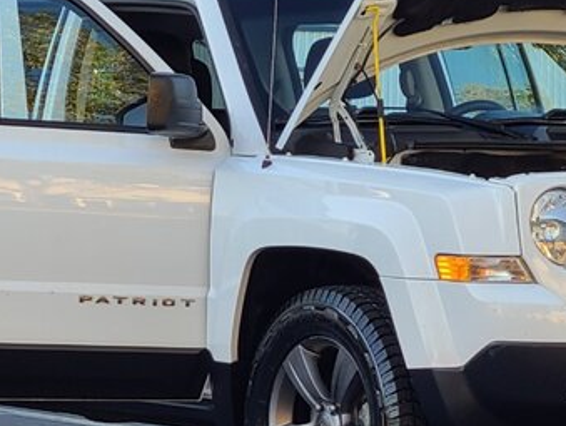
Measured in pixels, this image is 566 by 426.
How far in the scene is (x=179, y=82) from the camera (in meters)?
7.34

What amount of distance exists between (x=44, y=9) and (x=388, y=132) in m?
1.35

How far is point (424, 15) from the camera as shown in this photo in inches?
295

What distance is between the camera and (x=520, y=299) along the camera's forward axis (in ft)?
21.3

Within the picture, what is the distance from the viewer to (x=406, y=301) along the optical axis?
6681mm

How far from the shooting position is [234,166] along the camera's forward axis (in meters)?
7.52

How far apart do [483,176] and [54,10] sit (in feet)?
6.05

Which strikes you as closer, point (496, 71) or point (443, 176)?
point (443, 176)

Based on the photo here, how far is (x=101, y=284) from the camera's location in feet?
24.8

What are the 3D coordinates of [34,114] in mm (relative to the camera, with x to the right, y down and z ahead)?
(-889, -352, 7795)

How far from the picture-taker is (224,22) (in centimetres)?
795

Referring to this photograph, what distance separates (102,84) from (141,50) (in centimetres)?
19

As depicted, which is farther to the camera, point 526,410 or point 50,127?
point 50,127

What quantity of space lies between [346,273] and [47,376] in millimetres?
1164

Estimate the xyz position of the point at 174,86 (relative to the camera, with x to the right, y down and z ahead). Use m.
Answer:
(-0.36, -0.43, 7.33)

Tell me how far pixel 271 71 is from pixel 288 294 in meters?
0.81

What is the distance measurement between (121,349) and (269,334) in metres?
0.64

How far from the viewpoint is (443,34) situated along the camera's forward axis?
773 cm

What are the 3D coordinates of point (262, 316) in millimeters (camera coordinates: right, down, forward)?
(-70, 360, 7567)

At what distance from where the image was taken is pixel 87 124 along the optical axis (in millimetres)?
7681
